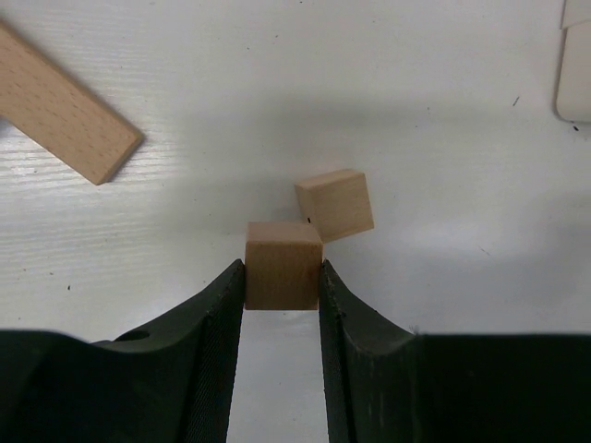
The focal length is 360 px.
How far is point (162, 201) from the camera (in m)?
0.185
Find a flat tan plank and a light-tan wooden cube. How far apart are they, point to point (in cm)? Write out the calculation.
Flat tan plank: pixel (60, 105), depth ≈ 15.4 cm
Light-tan wooden cube: pixel (283, 263), depth ≈ 14.2 cm
Difference in the image plane ≈ 11.7 cm
Depth difference = 15.4 − 14.2 = 1.2 cm
Straight-line distance = √(difference in the image plane² + depth difference²) = √(11.7² + 1.2²) = 11.8 cm
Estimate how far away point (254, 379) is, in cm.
21.8
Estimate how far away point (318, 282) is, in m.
0.145
